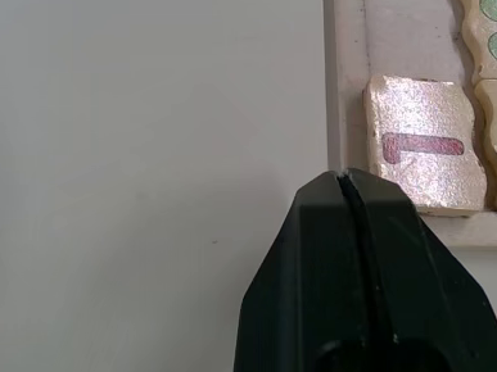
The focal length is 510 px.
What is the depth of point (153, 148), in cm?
12.7
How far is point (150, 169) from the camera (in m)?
0.12
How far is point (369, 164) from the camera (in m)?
0.13
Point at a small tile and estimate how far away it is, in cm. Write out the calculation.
Location: (420, 121)
Endpoints: (368, 149), (472, 141)
Size in the image = sqrt((472 - 368)^2 + (149 - 141)^2) = 104 px
Actual size: about 2.7 cm
Depth = focal length * actual size / size in the image = 510 * 2.7 / 104 = 13.2 cm
